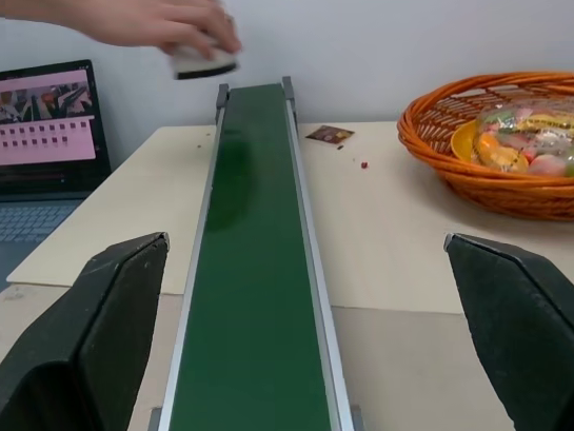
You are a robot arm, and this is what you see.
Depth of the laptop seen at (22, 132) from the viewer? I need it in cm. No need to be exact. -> 71 cm
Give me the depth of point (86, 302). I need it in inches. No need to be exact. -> 3 in
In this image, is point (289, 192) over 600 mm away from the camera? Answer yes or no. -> no
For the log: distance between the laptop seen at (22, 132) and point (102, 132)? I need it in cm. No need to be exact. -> 16 cm
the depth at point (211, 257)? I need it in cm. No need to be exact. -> 30 cm
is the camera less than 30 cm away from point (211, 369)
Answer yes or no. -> yes
